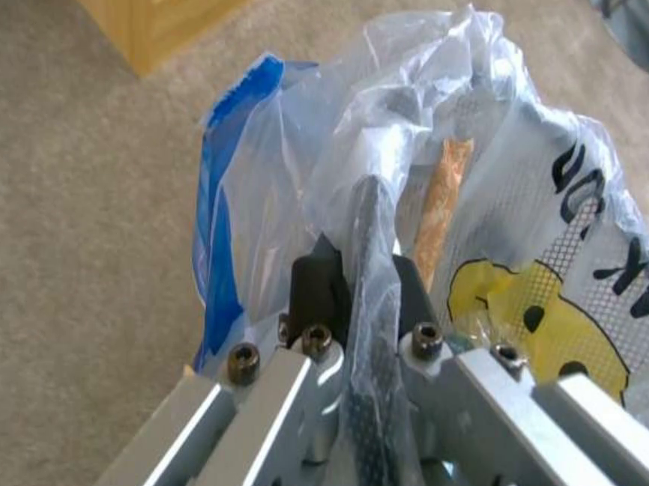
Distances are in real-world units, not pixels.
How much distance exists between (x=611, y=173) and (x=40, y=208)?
0.487 meters

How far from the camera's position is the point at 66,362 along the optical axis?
1.140 feet

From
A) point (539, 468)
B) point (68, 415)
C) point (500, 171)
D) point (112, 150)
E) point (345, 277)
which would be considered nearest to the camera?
point (539, 468)

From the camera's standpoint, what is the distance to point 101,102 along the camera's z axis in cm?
43.3

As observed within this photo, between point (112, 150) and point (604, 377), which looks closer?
point (604, 377)

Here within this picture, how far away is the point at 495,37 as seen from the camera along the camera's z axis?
15.5 centimetres

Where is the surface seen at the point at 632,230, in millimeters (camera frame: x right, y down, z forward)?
(159, -5, 191)

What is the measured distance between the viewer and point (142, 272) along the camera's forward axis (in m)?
0.401

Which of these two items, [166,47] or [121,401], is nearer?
[121,401]

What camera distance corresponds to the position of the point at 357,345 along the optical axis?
0.319 feet

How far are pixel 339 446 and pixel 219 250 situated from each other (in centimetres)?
8.9

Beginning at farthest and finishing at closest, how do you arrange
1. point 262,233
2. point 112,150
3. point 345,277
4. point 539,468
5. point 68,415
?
point 112,150 → point 68,415 → point 262,233 → point 345,277 → point 539,468

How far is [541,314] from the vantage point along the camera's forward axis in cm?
22.4

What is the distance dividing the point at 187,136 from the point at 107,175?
4.04 inches

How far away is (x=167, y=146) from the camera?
453mm

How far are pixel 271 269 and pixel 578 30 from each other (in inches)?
52.99

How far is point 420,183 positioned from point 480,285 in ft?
0.293

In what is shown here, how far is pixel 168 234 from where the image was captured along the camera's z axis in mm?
425

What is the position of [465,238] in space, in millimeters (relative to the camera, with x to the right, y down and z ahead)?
(83, -2, 217)

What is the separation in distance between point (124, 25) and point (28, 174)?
0.542ft

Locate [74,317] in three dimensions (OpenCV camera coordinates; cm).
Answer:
(-25.8, 5.8, 36.1)

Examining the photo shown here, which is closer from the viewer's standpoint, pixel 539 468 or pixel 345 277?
pixel 539 468

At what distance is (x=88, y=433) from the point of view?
1.116ft
